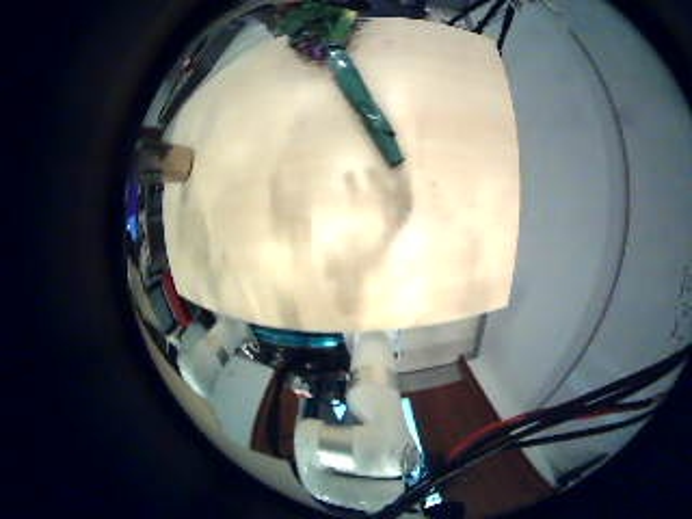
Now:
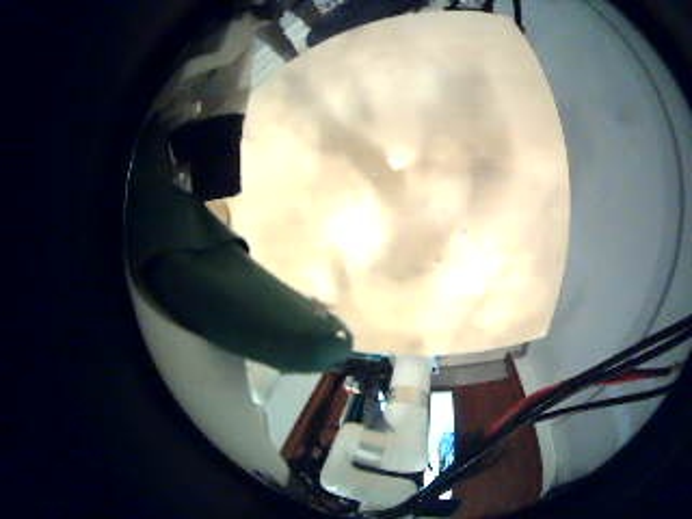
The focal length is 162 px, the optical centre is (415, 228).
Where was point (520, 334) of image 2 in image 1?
[482, 301]
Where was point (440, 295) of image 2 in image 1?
[404, 250]
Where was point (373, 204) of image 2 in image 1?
[347, 150]
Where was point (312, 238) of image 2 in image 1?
[273, 184]
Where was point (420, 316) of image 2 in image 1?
[382, 277]
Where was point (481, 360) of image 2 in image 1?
[435, 360]
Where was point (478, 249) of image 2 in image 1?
[443, 203]
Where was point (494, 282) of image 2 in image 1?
[456, 238]
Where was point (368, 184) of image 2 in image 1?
[347, 132]
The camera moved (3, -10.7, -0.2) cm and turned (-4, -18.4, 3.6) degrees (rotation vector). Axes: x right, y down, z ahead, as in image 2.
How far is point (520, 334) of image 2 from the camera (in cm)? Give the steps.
Match in image 1: (482, 301)
Lens distortion: too large to triangulate
Estimated depth ≈ 29.0 cm
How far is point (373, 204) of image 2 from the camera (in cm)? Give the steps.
Match in image 1: (347, 150)
Lens distortion: too large to triangulate
Estimated depth ≈ 26.8 cm
